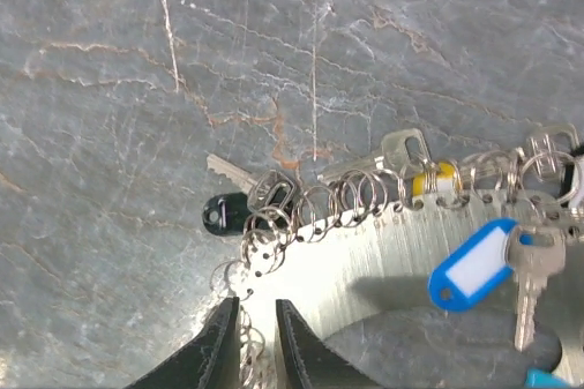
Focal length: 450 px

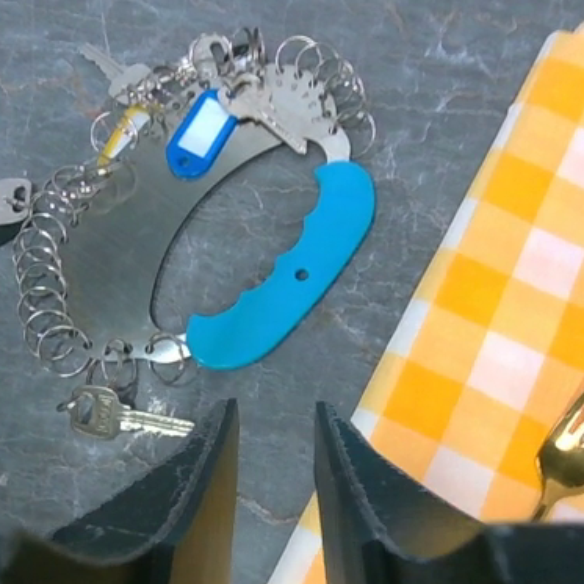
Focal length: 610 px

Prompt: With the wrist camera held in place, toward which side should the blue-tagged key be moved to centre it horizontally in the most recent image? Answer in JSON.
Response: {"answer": "right"}

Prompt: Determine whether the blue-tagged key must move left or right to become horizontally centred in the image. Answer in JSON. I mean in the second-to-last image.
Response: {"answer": "left"}

